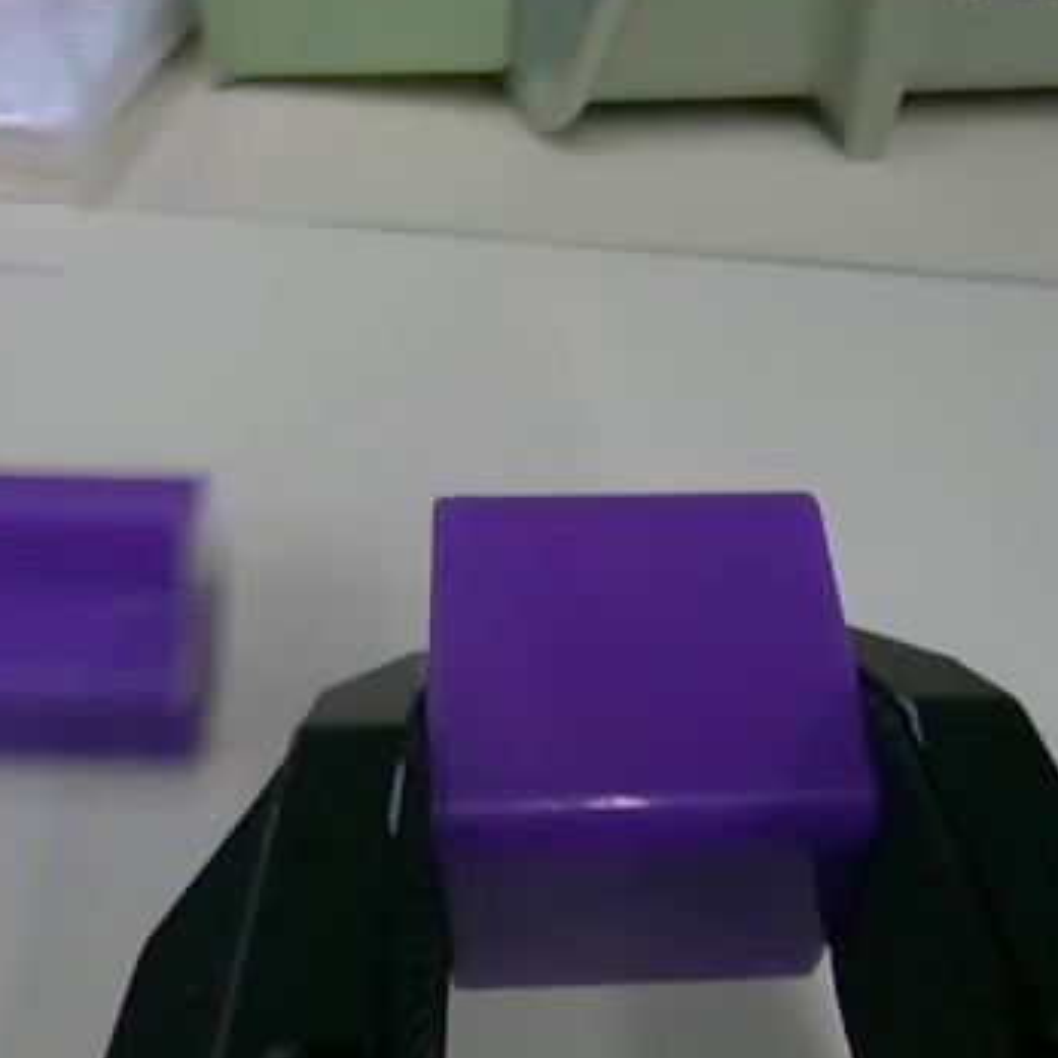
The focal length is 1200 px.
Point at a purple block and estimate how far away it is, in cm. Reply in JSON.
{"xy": [647, 745], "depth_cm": 7.7}
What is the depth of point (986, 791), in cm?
6.7
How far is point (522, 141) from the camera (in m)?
0.30
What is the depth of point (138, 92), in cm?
28.0
